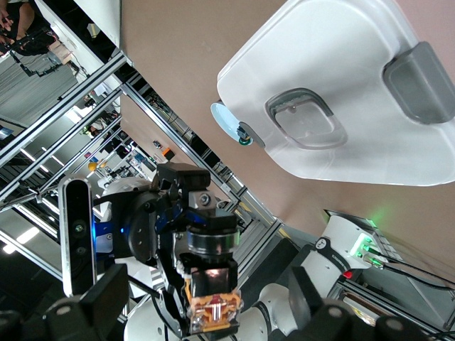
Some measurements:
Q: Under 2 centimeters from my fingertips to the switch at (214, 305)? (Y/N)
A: N
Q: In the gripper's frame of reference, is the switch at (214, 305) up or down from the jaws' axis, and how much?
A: 3.5 centimeters down
